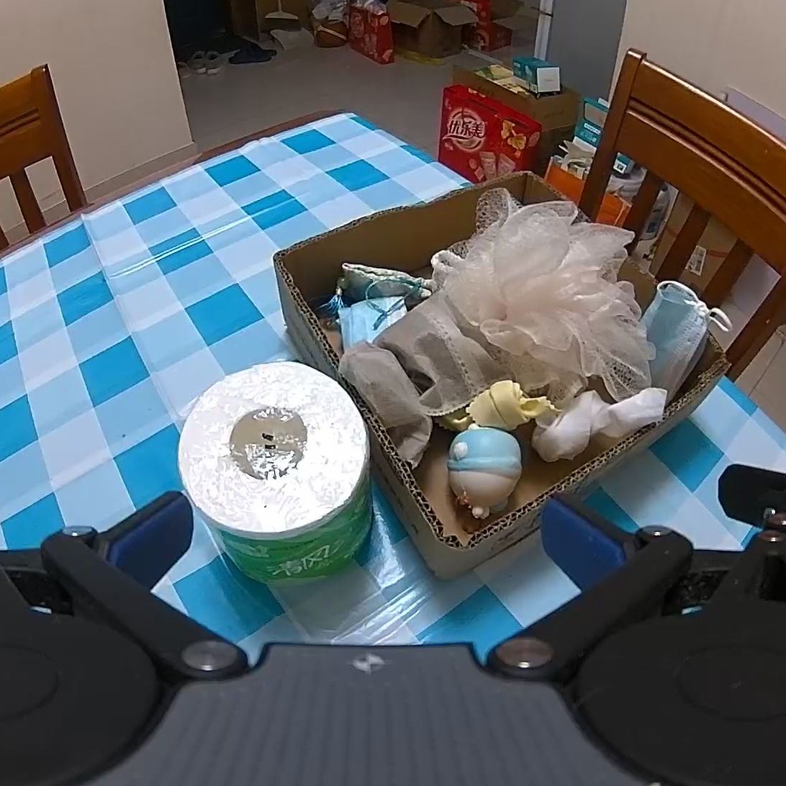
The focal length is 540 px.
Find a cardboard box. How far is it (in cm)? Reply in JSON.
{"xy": [432, 535], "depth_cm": 27.2}
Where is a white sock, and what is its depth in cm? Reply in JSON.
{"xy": [590, 423], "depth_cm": 32.1}
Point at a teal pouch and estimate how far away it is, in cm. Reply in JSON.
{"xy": [374, 286], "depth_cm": 41.4}
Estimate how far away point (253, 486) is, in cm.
25.5
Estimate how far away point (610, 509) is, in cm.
34.4
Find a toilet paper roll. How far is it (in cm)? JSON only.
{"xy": [277, 470], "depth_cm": 26.0}
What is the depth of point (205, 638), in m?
0.063
